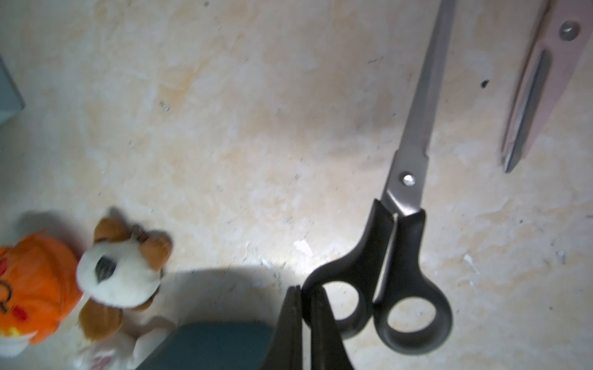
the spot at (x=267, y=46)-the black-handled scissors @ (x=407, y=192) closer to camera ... black-handled scissors @ (x=407, y=192)
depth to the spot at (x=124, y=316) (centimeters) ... 24
